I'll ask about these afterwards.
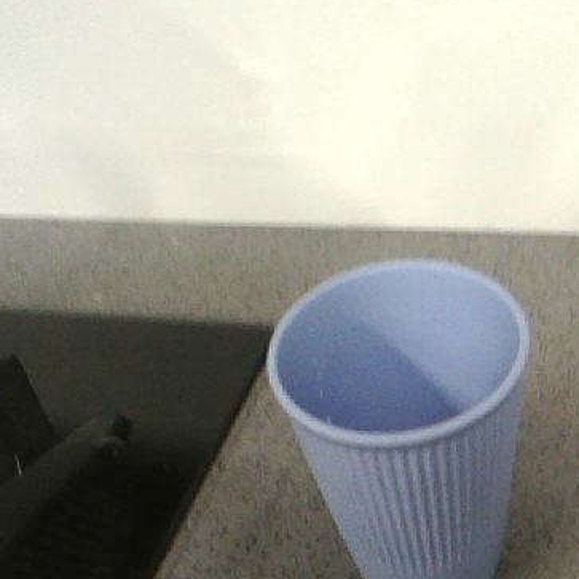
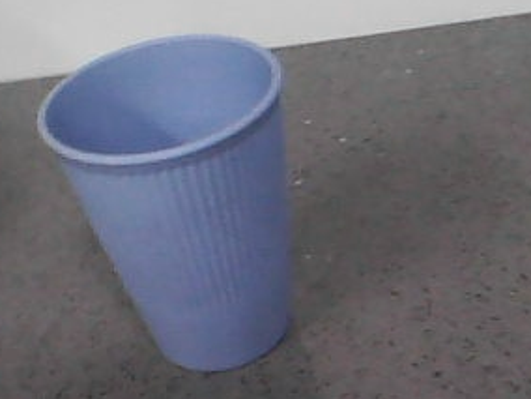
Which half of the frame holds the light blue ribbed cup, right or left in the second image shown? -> left
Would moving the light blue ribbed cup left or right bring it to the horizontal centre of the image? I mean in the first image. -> left
